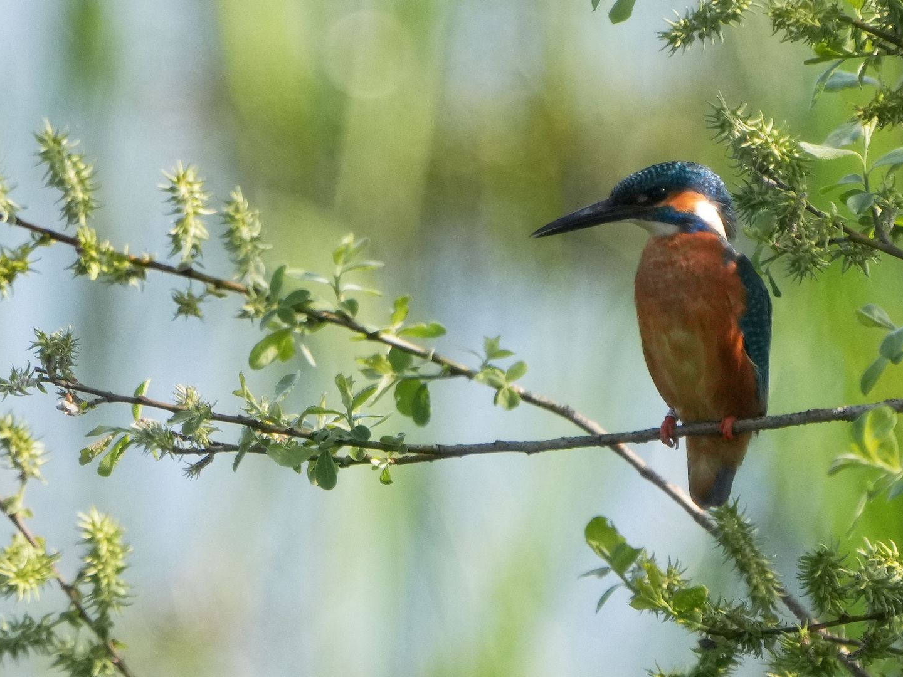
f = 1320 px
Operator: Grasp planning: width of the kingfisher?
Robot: 4.9 cm
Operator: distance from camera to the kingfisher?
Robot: 48.4 cm
